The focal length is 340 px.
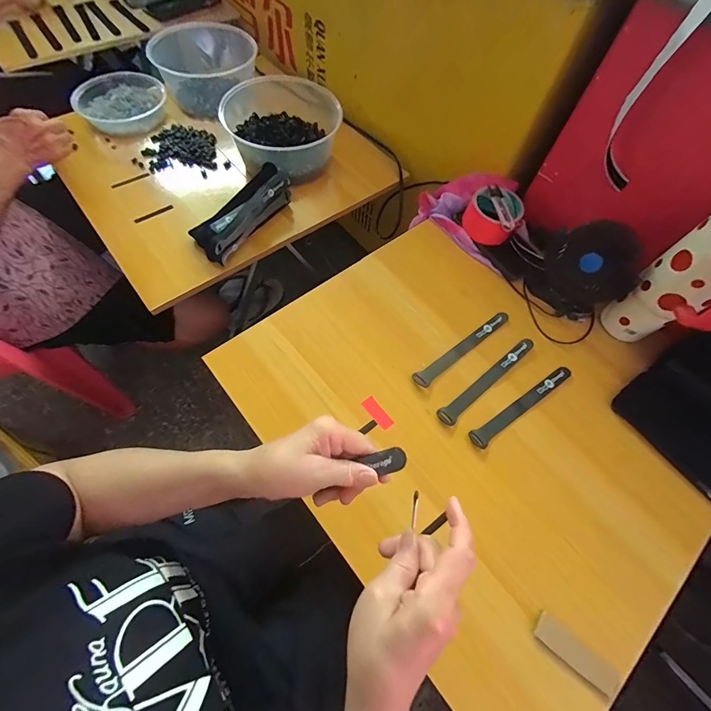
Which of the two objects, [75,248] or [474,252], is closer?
[474,252]

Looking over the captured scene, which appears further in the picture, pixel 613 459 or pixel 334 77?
pixel 334 77

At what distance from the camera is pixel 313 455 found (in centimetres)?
29.4

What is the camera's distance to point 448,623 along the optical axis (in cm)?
22.2

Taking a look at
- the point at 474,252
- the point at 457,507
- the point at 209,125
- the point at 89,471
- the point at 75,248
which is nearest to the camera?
the point at 457,507

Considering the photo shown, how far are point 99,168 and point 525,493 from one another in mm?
947

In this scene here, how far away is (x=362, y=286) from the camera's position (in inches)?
20.32

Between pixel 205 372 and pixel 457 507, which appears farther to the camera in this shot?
pixel 205 372

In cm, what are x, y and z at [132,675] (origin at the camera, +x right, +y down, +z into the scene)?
(-14.8, 21.2, 22.7)

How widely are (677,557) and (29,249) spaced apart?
113.4cm

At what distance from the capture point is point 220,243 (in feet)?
1.91

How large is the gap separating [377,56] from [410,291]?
38.04 inches

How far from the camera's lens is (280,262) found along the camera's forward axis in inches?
47.18

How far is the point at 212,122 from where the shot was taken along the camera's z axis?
2.743ft

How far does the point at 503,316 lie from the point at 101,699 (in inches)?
22.91

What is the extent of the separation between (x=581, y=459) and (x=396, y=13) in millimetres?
1200

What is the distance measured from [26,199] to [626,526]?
1234 millimetres

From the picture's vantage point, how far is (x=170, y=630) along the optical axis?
26.8cm

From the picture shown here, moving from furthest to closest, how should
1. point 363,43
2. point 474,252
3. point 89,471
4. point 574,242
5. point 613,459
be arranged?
1. point 363,43
2. point 474,252
3. point 574,242
4. point 613,459
5. point 89,471

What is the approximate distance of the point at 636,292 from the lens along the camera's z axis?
0.49 meters

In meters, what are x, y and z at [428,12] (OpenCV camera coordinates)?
(0.199, -0.936, 0.938)

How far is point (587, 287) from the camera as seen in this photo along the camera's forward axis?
1.736 ft

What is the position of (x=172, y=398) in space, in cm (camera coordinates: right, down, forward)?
(-55.0, 13.0, 103.4)
